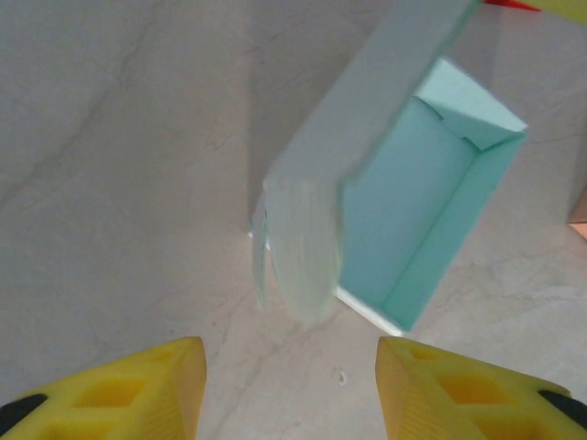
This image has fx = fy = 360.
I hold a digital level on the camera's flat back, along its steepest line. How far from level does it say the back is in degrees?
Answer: 11 degrees
